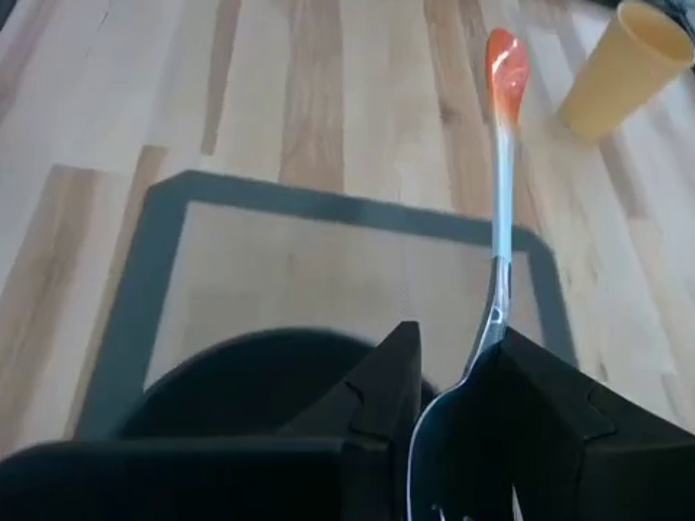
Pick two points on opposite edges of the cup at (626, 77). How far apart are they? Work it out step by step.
True size ≈ 6.6 cm
Edges: (590, 55), (653, 93)
Size in the image = sqrt((653 - 590)^2 + (93 - 55)^2) = 74 px
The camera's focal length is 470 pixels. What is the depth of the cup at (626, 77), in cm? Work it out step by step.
Depth = focal length * true size / size in the image = 470 * 6.6 / 74 = 41.9 cm
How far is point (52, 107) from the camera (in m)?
0.297
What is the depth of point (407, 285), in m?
0.319
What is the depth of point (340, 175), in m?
0.347
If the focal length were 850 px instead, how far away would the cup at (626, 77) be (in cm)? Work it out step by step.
Depth = focal length * true size / size in the image = 850 * 6.6 / 74 = 75.8 cm
